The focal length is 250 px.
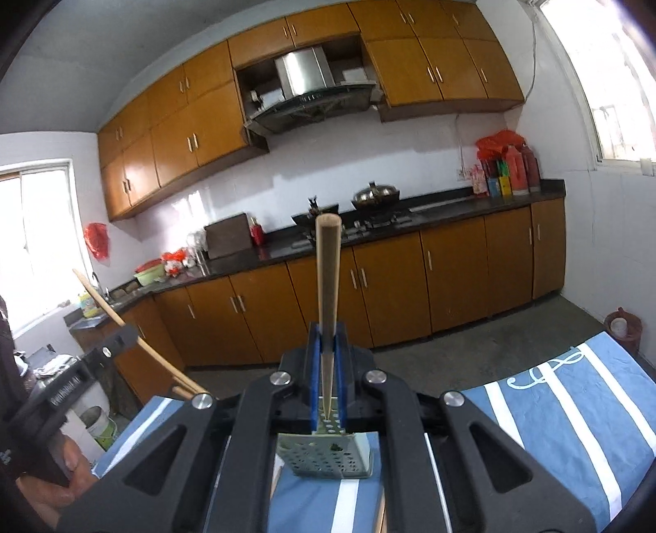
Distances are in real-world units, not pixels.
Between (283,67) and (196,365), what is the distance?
2.319m

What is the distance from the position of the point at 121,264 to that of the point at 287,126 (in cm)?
192.5

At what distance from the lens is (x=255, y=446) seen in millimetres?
48

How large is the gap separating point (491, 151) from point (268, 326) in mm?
1974

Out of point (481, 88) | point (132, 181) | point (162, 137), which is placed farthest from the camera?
point (132, 181)

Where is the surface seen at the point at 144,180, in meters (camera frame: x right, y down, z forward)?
(-1.440, -0.683, 1.514)

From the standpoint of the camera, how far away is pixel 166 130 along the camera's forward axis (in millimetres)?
1387

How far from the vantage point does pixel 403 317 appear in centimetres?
142.4

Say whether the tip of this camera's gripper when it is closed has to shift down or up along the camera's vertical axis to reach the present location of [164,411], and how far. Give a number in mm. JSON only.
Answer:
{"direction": "down", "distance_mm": 340}

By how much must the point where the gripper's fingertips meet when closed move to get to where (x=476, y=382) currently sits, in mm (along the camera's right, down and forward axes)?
(751, 543, 884)

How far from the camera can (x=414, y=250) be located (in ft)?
4.258

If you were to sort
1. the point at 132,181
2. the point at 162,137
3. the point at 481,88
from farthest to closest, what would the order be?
the point at 132,181
the point at 162,137
the point at 481,88

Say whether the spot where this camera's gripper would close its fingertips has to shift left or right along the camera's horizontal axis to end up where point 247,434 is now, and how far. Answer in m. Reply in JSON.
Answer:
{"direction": "left", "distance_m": 0.021}

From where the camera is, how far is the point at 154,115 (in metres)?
1.350

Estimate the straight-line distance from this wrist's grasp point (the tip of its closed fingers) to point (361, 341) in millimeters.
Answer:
1446

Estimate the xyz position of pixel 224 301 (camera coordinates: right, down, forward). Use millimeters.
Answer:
(-646, 215, 1488)

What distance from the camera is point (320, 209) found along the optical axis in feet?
4.715

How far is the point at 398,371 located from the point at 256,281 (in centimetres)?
96.7

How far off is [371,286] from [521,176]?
130.0 cm

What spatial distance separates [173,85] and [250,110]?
0.716 meters

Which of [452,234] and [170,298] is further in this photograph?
[170,298]

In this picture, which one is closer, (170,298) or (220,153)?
(220,153)

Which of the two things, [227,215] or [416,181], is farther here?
[227,215]

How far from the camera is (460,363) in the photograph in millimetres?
1184

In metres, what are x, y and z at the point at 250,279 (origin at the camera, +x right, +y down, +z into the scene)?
(-0.448, 0.072, 1.427)

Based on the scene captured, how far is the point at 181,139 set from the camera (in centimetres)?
140.4

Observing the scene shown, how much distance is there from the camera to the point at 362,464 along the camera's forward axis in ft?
0.857
